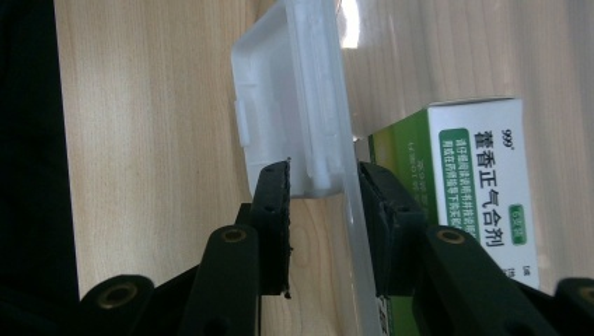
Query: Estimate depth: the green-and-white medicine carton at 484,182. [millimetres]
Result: 89
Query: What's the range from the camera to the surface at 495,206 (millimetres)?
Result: 89
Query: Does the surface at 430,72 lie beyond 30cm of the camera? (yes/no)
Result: no
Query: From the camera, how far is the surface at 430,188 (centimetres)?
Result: 9.4
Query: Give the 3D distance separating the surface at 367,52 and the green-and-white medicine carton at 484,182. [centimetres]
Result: 12.3
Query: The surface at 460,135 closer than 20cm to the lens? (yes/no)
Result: yes
